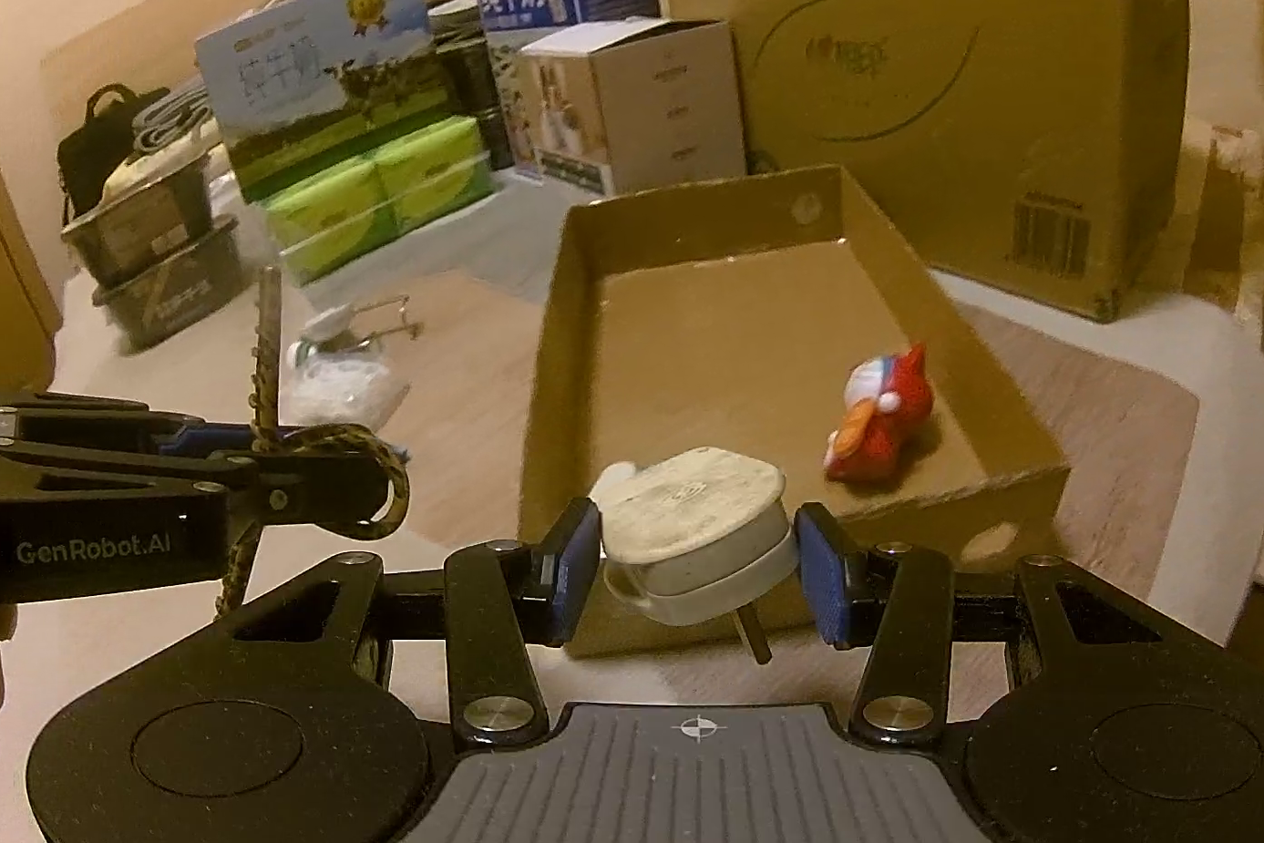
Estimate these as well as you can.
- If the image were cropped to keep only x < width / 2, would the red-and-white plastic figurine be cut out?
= yes
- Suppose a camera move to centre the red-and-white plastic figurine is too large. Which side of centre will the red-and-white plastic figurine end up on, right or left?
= left
